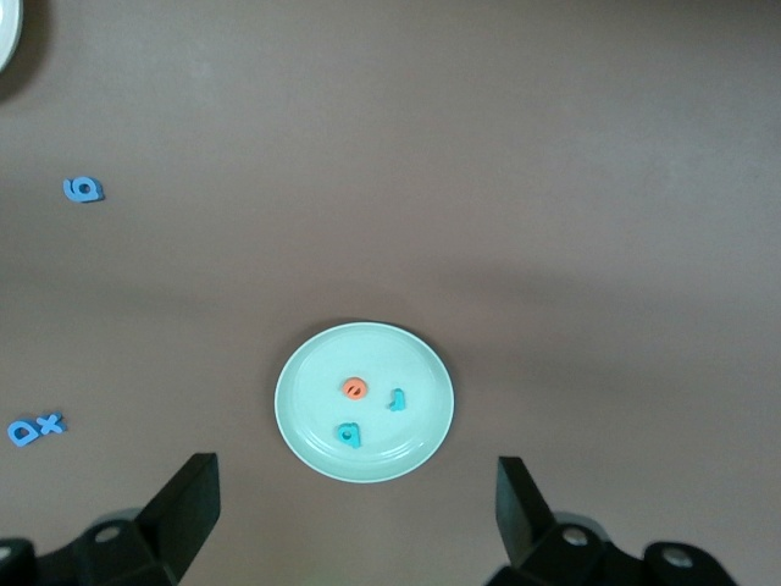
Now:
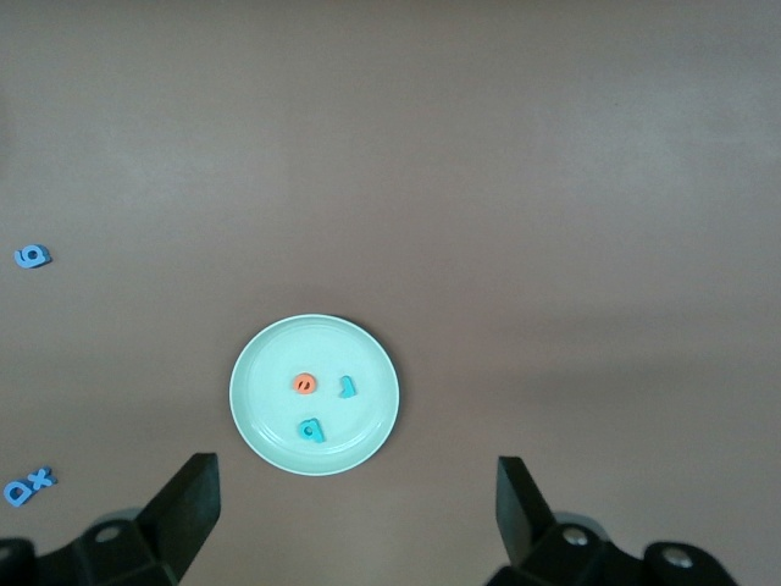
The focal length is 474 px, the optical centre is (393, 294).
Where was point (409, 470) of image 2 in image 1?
[436, 490]
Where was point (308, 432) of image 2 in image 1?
[345, 436]
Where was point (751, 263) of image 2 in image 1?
out of view
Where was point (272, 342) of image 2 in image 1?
[332, 340]
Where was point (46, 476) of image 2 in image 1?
[57, 423]
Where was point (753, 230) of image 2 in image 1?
out of view
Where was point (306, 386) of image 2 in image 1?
[357, 391]
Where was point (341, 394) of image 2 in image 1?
[389, 406]
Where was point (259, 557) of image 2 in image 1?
[264, 541]
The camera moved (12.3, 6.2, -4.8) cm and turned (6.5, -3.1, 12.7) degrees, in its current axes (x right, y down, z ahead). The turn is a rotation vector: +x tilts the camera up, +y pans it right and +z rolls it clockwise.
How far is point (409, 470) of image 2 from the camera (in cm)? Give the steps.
Same point in image 1: (436, 490)
Lens distortion: small
With the camera's turn undone = (436, 490) rotated by (-6.5, 3.1, -12.7) degrees = (516, 540)
Parallax in x = 516 − 409 = 107 px
Pixels from centre = 516 − 393 = 123 px
Depth = (focal length × move right − pixels from centre × move ahead) / parallax = (474 × 12.3 − 123 × (-4.8)) / 107 = (5830.2 − (-590.4)) / 107 = 6420.6 / 107 = 60.0 cm
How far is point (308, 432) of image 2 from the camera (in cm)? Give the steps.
Same point in image 1: (345, 436)
Lens distortion: small
With the camera's turn undone = (345, 436) rotated by (-6.5, 3.1, -12.7) degrees = (409, 501)
Parallax in x = 409 − 308 = 101 px
Pixels from centre = 409 − 393 = 16 px
Depth = (focal length × move right − pixels from centre × move ahead) / parallax = (474 × 12.3 − 16 × (-4.8)) / 101 = (5830.2 − (-76.8)) / 101 = 5907 / 101 = 58.5 cm
